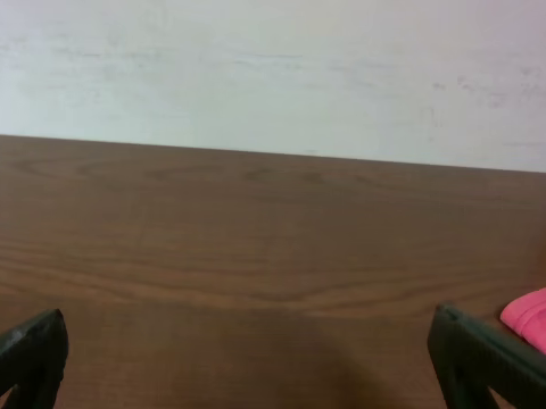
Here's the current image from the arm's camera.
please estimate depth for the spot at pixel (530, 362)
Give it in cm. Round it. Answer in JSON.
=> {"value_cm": 7}
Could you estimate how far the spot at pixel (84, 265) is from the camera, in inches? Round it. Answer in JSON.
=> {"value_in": 14}
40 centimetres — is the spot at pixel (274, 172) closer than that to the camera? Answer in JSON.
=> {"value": false}
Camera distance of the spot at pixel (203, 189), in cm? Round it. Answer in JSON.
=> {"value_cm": 50}
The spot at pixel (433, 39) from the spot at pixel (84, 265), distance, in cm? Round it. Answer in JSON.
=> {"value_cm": 54}
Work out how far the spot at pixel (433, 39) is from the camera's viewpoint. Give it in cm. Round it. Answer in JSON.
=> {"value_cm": 53}
